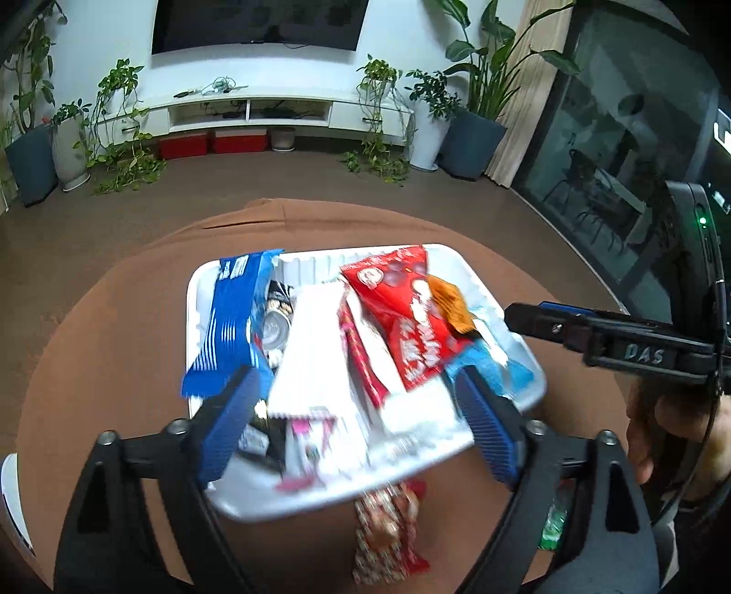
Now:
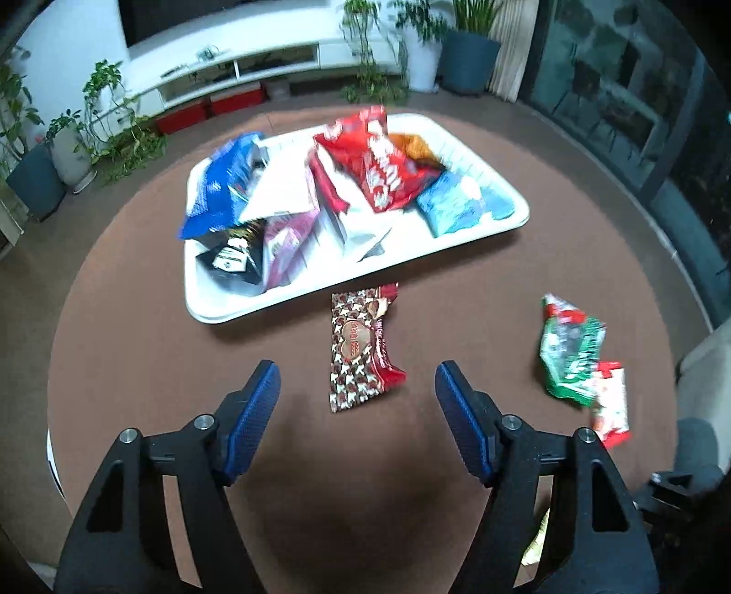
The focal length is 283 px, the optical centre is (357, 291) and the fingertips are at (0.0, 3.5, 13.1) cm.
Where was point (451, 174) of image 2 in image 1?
[483, 342]
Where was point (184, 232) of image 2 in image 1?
[185, 386]
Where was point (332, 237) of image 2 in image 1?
[356, 413]
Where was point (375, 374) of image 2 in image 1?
[401, 565]
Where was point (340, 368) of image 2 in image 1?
[366, 554]
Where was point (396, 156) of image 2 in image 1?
[437, 322]
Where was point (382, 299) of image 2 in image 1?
[411, 496]
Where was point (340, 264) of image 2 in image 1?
[367, 456]
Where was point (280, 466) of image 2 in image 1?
out of view
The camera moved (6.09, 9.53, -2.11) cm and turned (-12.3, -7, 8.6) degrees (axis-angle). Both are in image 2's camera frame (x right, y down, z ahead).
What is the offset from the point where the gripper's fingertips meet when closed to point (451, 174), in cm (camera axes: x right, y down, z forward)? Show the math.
In image 1: (483, 342)
Lens distortion: too large to triangulate
Estimated depth ≈ 26.1 cm
Right of the camera ≈ 9.5 cm
Down from the camera ≈ -11.9 cm
Offset = (right, down, depth) - fingertips = (9.5, -11.9, 26.1) - (0.0, 3.5, 13.1) = (9.5, -15.4, 13.0) cm
Would closing now pinch that exact spot? no
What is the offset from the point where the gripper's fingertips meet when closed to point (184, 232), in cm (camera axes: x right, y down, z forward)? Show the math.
In image 1: (185, 386)
Lens distortion: too large to triangulate
Estimated depth ≈ 20.5 cm
Right of the camera ≈ -14.8 cm
Down from the camera ≈ -5.0 cm
Offset = (right, down, depth) - fingertips = (-14.8, -5.0, 20.5) - (0.0, 3.5, 13.1) = (-14.8, -8.5, 7.4) cm
Would closing now pinch that exact spot? no
